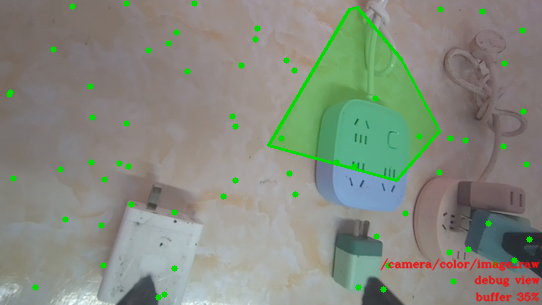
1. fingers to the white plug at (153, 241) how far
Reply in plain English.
The separation between the fingertips and the white plug at (153, 241) measures 10.9 cm.
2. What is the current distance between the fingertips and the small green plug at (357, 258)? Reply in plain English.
The gap between the jaw tips and the small green plug at (357, 258) is about 19.3 cm.
